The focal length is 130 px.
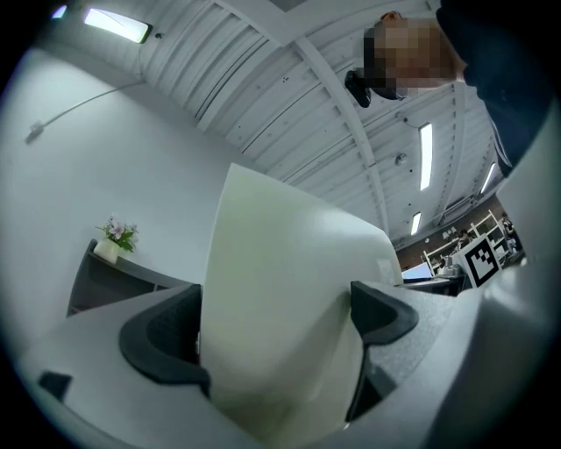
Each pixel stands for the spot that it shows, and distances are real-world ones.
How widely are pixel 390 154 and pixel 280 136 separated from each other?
1.748 metres

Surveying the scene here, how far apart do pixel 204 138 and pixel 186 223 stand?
37.81 inches

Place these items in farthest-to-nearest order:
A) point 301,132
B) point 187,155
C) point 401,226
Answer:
point 401,226
point 301,132
point 187,155

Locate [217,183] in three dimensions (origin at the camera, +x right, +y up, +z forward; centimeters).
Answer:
(-54.5, 33.5, 105.3)

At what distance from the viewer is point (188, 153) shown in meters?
0.894

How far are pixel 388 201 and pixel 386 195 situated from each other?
0.822 feet

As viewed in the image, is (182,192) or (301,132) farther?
(301,132)

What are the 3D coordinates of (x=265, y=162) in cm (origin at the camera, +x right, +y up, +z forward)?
(-22.2, 83.6, 174.3)

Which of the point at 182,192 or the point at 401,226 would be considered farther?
the point at 401,226

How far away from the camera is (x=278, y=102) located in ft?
3.681

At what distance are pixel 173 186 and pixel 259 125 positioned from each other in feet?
3.820

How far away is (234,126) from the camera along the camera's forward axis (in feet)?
4.240

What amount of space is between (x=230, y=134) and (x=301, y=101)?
888 mm

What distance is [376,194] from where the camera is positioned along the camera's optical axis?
206.3 cm

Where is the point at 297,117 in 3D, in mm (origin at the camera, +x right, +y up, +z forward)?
(188, 1199, 1277)

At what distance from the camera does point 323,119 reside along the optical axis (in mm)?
1287

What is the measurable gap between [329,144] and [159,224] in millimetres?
1939

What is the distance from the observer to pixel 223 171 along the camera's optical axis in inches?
45.71

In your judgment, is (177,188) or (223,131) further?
(223,131)

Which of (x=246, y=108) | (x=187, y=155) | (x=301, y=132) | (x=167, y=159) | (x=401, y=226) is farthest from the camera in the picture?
(x=401, y=226)

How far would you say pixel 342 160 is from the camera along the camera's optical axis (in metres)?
1.741

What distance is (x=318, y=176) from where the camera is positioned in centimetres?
198.7

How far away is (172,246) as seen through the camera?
600mm
